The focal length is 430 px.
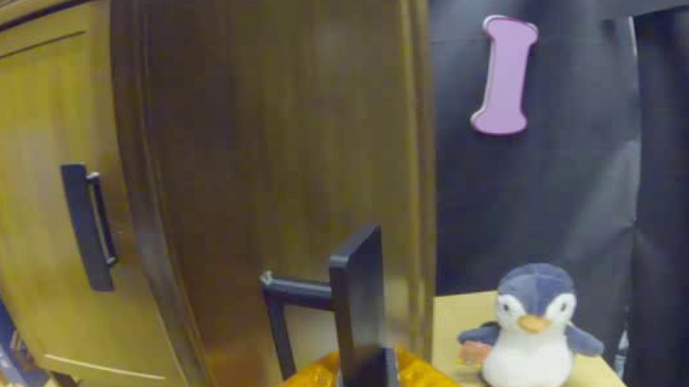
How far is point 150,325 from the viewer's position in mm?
432

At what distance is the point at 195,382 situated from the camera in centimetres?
12.9

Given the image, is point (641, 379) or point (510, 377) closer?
point (510, 377)

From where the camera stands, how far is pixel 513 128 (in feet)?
2.93

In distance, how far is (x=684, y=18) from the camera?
555 millimetres

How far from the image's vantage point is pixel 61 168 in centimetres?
35.1

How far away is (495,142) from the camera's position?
909mm

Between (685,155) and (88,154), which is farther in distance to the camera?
(685,155)

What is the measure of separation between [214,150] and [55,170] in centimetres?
36.4

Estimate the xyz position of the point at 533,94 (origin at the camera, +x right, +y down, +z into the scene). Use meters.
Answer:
(0.440, -0.264, 0.888)

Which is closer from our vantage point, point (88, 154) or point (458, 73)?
point (88, 154)

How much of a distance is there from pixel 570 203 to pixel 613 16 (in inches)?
21.47

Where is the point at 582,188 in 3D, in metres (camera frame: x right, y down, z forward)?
(0.579, -0.014, 0.907)

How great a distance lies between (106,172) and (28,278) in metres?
0.23

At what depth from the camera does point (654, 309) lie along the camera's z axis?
2.363 ft

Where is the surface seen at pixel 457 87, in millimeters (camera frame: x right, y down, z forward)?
(249, -267, 882)

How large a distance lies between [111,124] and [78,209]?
0.332ft

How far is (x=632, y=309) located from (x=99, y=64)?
3.735 feet

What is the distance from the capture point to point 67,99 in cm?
35.1

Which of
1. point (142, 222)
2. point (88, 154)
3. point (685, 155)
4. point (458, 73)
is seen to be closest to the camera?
point (142, 222)

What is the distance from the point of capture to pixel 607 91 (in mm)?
862

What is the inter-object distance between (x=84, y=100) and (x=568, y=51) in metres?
0.99

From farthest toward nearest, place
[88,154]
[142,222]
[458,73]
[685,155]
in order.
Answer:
[458,73], [685,155], [88,154], [142,222]
